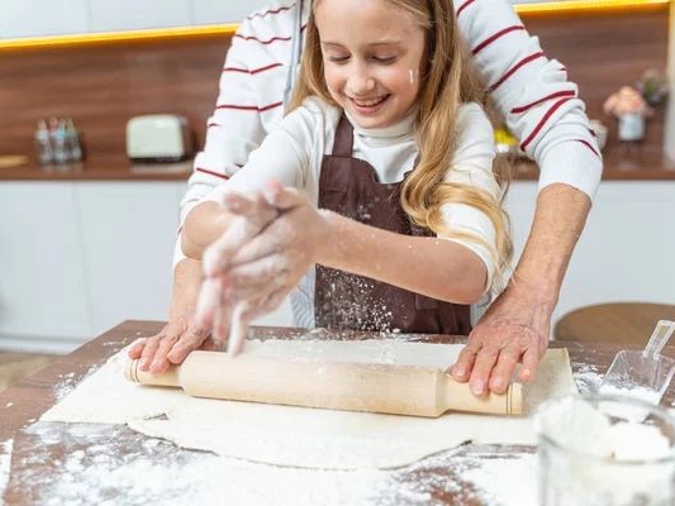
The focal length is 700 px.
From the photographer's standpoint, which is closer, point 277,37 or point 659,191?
point 277,37

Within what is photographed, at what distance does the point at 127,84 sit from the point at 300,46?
196 centimetres

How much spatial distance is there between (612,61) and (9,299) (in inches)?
99.1

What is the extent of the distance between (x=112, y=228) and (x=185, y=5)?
87 cm

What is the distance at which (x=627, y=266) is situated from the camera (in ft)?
7.25

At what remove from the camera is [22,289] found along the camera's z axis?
287 cm

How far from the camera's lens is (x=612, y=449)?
2.04ft

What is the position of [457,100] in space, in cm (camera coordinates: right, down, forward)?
(19, -24, 110)

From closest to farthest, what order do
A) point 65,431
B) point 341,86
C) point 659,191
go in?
point 65,431, point 341,86, point 659,191

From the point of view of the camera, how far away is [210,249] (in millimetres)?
661

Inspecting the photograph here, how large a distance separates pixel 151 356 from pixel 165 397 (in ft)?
0.22

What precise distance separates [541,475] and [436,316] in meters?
0.59

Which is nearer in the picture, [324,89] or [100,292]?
[324,89]

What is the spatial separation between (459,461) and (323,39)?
1.99ft

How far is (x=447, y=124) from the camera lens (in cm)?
107

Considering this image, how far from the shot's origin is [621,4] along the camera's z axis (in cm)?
242

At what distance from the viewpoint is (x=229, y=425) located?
849 mm

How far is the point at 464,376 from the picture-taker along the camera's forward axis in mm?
868

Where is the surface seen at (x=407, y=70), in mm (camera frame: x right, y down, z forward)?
(102, -267, 1021)

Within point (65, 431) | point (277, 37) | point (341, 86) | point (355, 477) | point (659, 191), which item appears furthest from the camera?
point (659, 191)

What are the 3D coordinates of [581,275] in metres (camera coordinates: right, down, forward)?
(0.79, 0.07, 2.25)

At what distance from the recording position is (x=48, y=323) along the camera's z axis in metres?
2.88

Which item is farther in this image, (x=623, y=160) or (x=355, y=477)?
(x=623, y=160)
